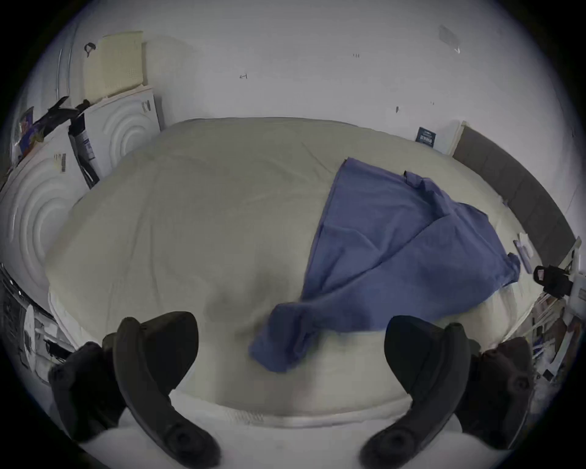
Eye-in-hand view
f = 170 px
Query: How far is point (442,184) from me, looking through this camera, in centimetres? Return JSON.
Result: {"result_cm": 44.4}
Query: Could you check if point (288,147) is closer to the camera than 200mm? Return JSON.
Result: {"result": false}
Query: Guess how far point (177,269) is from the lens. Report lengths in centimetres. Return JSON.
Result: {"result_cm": 19.2}
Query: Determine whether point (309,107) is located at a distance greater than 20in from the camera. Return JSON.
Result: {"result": true}
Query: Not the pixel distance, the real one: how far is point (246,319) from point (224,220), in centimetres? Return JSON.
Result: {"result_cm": 15.2}
